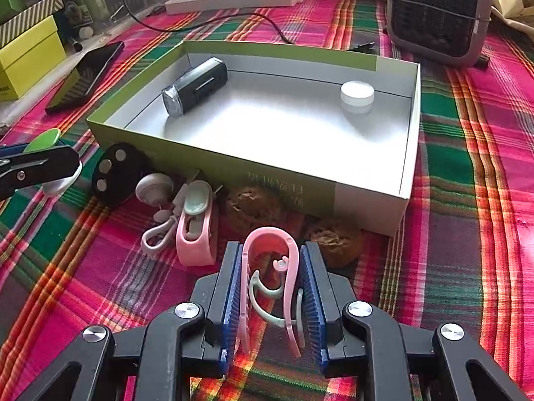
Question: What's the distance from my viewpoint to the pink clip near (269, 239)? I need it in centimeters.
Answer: The camera is 11.8 centimeters from the pink clip near (269, 239).

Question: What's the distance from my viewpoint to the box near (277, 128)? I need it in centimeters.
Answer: The camera is 23.3 centimeters from the box near (277, 128).

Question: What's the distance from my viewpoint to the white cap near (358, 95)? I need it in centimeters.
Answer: The camera is 22.3 centimeters from the white cap near (358, 95).

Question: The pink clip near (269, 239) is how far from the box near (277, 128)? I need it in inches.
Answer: Straight line: 5.1 inches.

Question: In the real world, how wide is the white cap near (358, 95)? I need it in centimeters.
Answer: roughly 2.6 centimeters

